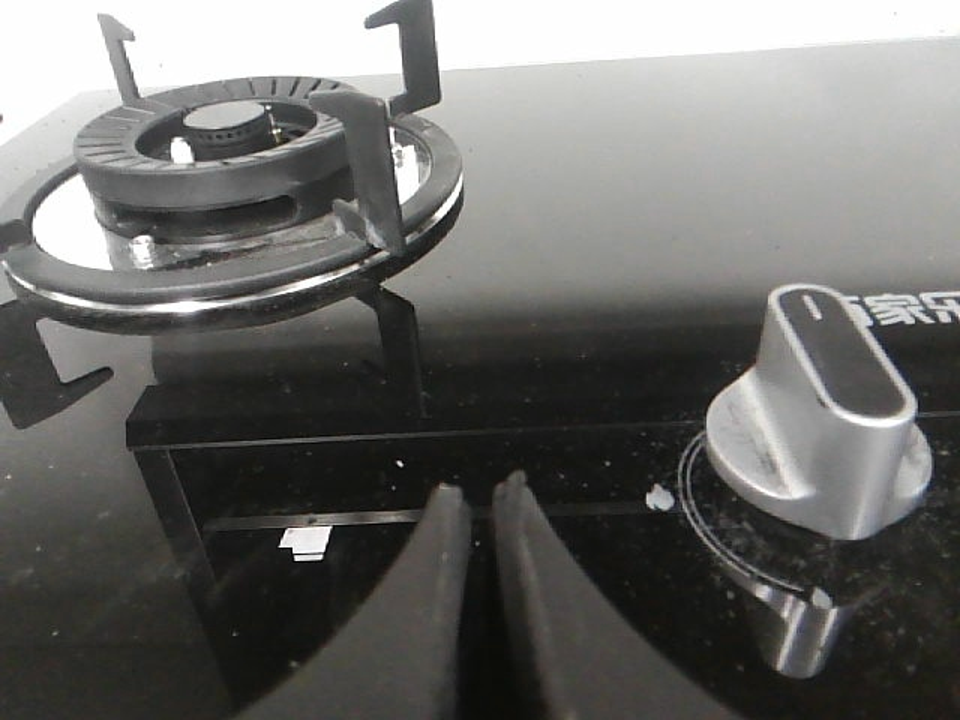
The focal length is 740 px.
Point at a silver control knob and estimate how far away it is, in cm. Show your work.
Location: (815, 438)
Edges: (779, 517), (875, 342)
Size in pixels = √((875 - 779)² + (517 - 342)²) = 200 px
Real size ≈ 3.7 cm
Depth = focal length · real size / size in pixels = 740 · 3.7 / 200 = 13.7 cm
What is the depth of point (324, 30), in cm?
55.0
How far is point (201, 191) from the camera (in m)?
0.27
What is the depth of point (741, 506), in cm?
15.8
